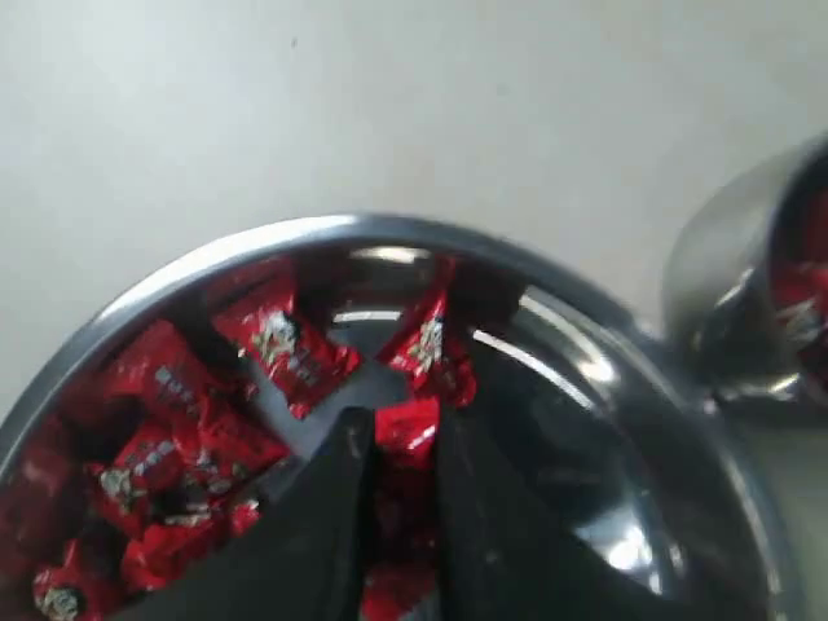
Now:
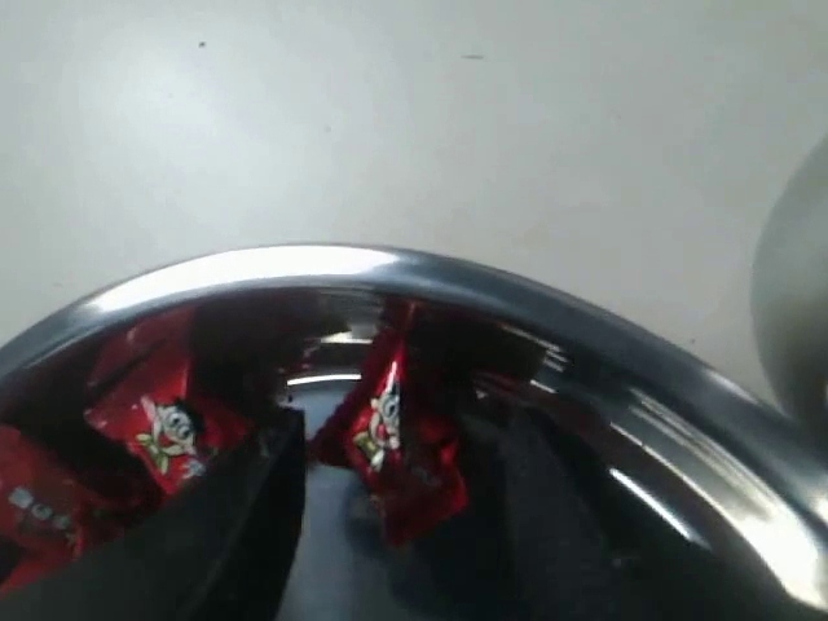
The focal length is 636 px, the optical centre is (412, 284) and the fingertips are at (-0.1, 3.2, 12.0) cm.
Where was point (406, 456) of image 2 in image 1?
[443, 364]
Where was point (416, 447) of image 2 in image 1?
[447, 359]
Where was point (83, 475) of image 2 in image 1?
[205, 363]
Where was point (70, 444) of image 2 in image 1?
[197, 340]
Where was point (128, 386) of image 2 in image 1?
[247, 302]
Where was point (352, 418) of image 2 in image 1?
[404, 334]
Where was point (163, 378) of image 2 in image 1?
[275, 299]
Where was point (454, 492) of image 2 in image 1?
[464, 392]
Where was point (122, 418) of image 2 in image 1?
[241, 324]
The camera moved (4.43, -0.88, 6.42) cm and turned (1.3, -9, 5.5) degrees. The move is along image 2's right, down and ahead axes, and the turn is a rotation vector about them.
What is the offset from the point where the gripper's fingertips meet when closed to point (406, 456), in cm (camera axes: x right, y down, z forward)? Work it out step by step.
In image 1: (443, 364)
Lens distortion: small
Corrected for the turn = (443, 364) rotated by (-1.3, 9, -5.5) degrees = (553, 372)
Parallax in x = 553 − 406 = 147 px
Pixels from centre = 553 − 412 = 141 px
Depth = (focal length × move right − pixels from centre × move ahead) ÷ parallax = (636 × 4.43 − 141 × 6.42) ÷ 147 = (2817.48 − 905.22) ÷ 147 = 1912.26 ÷ 147 = 13.0 cm
Right of the camera = (x − centre x) × depth ÷ focal length = (406 − 412) × 13.0 ÷ 636 = -0.1 cm
Down from the camera = (y − centre y) × depth ÷ focal length = (456 − 284) × 13.0 ÷ 636 = 3.5 cm
Offset = (right, down, depth) − fingertips = (-0.1, 3.5, 13.0) − (-0.1, 3.2, 12.0) = (0.0, 0.3, 1.0) cm
Between the fingers? maybe
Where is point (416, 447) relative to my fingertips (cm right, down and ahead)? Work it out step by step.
In image 1: (447, 359)
Lens distortion: small
Corrected for the turn = (447, 359) rotated by (-1.3, 9, -5.5) degrees = (557, 367)
Parallax in x = 557 − 416 = 141 px
Pixels from centre = 557 − 412 = 145 px
Depth = (focal length × move right − pixels from centre × move ahead) ÷ parallax = (636 × 4.43 − 145 × 6.42) ÷ 141 = (2817.48 − 930.9) ÷ 141 = 1886.58 ÷ 141 = 13.4 cm
Right of the camera = (x − centre x) × depth ÷ focal length = (416 − 412) × 13.4 ÷ 636 = 0.1 cm
Down from the camera = (y − centre y) × depth ÷ focal length = (447 − 284) × 13.4 ÷ 636 = 3.4 cm
Offset = (right, down, depth) − fingertips = (0.1, 3.4, 13.4) − (-0.1, 3.2, 12.0) = (0.2, 0.2, 1.4) cm
Between the fingers? maybe
